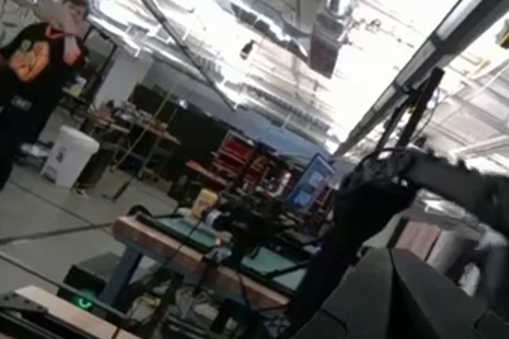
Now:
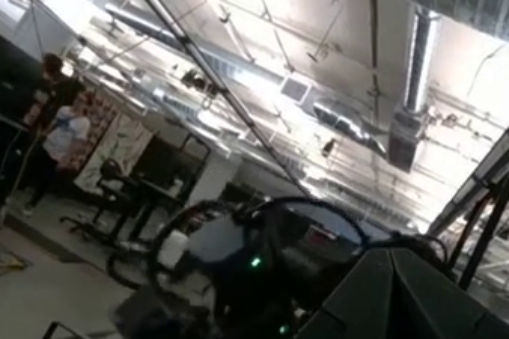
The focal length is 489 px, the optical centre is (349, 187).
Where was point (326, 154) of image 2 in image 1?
[244, 56]
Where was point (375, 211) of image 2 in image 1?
[295, 118]
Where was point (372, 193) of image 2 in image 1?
[293, 99]
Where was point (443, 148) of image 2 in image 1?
[365, 54]
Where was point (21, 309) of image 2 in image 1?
out of view
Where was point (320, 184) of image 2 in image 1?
[238, 88]
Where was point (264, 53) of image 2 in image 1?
out of view
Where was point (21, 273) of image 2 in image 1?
out of view
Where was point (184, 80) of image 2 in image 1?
out of view
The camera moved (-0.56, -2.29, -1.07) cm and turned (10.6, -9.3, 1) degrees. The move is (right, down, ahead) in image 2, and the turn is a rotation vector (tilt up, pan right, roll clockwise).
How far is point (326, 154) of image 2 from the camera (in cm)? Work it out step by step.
In image 1: (244, 56)
Lens distortion: small
Without the rotation = (244, 56) rotated by (-10.6, 9.3, -1) degrees = (326, 152)
Shift in y = 152 - 154 = -2 px, too small to triangulate
Depth by eye: about 552.0 cm
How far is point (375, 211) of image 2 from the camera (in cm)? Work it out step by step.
In image 1: (295, 118)
Lens distortion: small
Without the rotation = (295, 118) rotated by (-10.6, 9.3, -1) degrees = (375, 209)
Shift in y = 209 - 211 = -2 px, too small to triangulate
Depth by eye: about 550.1 cm
